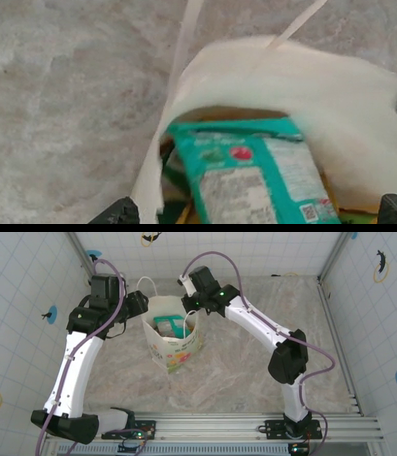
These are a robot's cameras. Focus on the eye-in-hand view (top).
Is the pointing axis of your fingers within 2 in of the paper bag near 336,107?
No.
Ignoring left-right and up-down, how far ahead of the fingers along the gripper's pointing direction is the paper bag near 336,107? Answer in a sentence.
Ignoring sideways offset, the paper bag near 336,107 is ahead of the fingertips along the gripper's axis by 17.3 cm.
